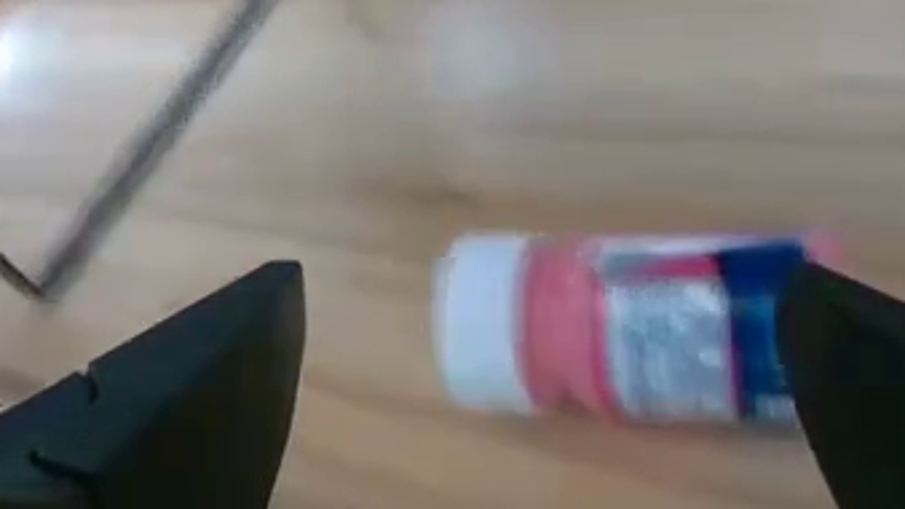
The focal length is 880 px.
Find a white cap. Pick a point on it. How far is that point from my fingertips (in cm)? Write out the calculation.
Where the fingertips would meet: pixel (551, 293), depth ≈ 10.9 cm
White cap: pixel (477, 277), depth ≈ 18.8 cm
Forward = object depth − fingertip depth = 18.8 − 10.9 = 7.9 cm
Right of the fingertips ≈ -0.8 cm
Down from the fingertips ≈ 1.0 cm
Straight-line distance = √(forward² + right² + down²) = √(7.9² + (-0.8)² + 1.0²) = 8.0 cm
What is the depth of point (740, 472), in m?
0.17
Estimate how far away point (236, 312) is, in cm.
8.9
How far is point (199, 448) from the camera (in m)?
0.07
